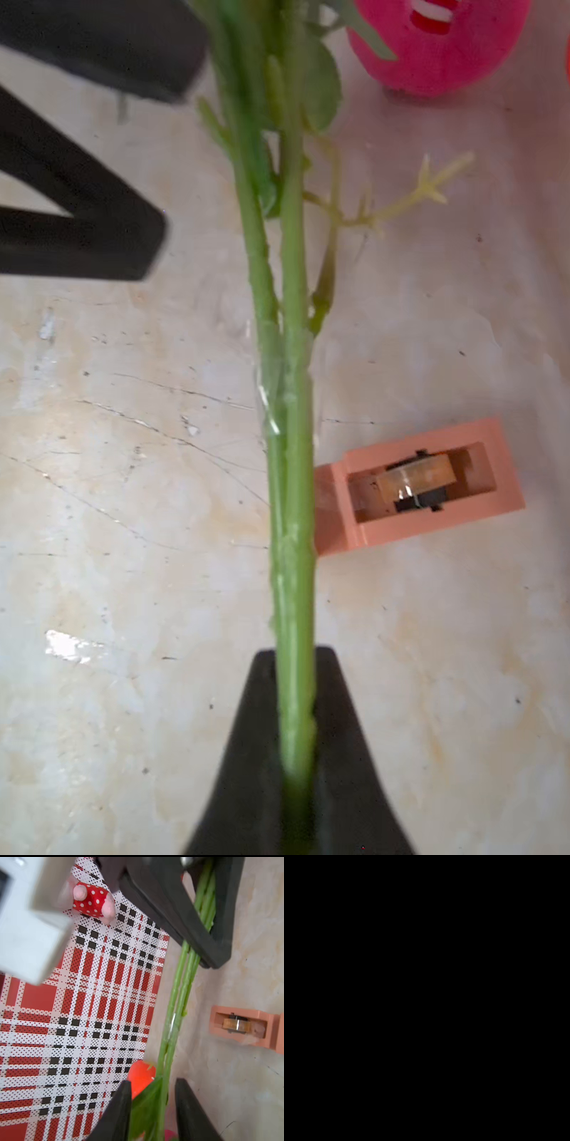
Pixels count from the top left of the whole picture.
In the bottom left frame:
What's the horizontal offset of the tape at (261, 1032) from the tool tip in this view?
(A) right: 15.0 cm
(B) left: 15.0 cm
(A)
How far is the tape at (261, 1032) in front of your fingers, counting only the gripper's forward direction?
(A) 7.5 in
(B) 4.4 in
(B)
